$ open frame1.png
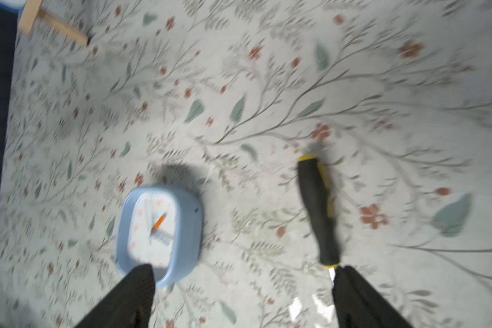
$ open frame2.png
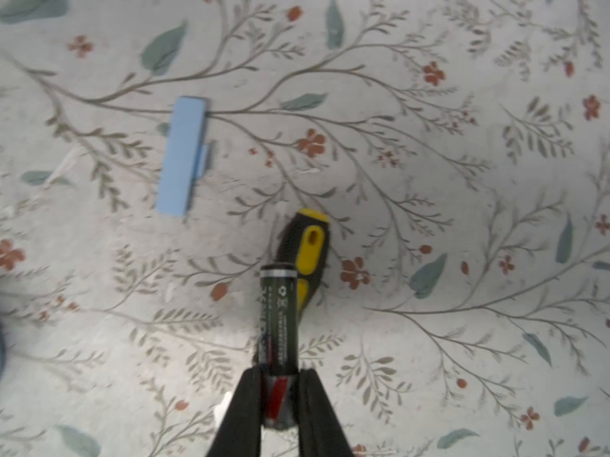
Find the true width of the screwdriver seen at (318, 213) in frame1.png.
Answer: I'd put it at 2.1 centimetres.
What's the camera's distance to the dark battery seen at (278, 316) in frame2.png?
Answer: Roughly 9.5 centimetres from the viewpoint.
